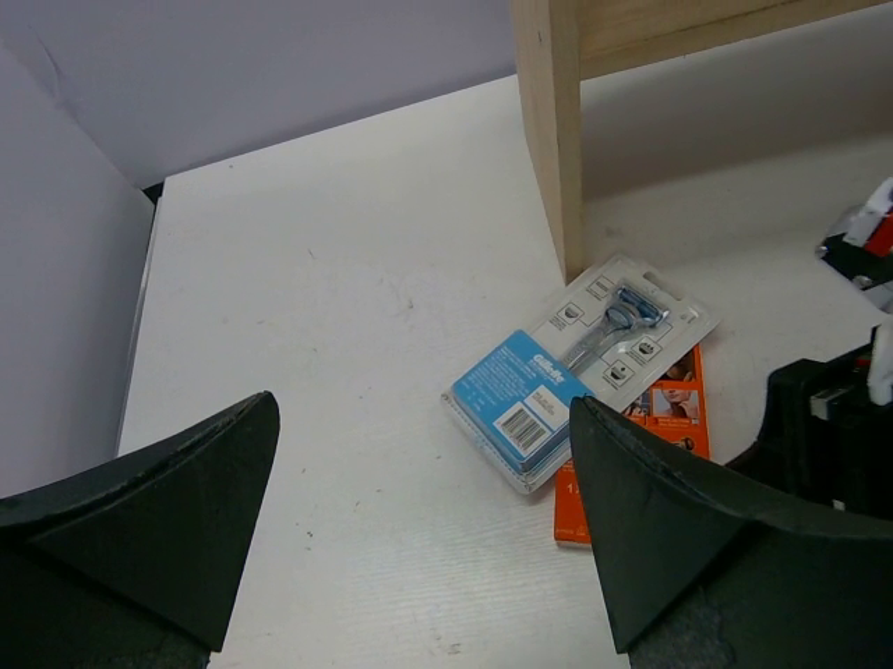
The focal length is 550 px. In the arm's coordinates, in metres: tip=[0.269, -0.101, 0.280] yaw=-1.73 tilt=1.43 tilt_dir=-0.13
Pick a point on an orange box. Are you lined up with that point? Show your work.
Orange box: at (671, 410)
Going straight down, the gripper lands at: (521, 564)
Offset right in the image ≈ 0.111 m
Offset up in the image ≈ 0.093 m
Image right, in the arm's axes = (cos(yaw), sin(yaw)) = (cos(-1.73), sin(-1.73)) = (-0.159, -0.987)
Image up, in the arm's axes = (-sin(yaw), cos(yaw)) = (0.987, -0.159)
Move = offset right × image right + offset up × image up = 0.111 × (-0.159, -0.987) + 0.093 × (0.987, -0.159) = (0.074, -0.124) m
New position = tip + move = (0.269, -0.101) + (0.074, -0.124) = (0.343, -0.225) m
Length of the move = √(0.074² + (-0.124)²) = 0.144 m
Lined up (within 0.02 m)? 0.144 ≥ 0.02, so no
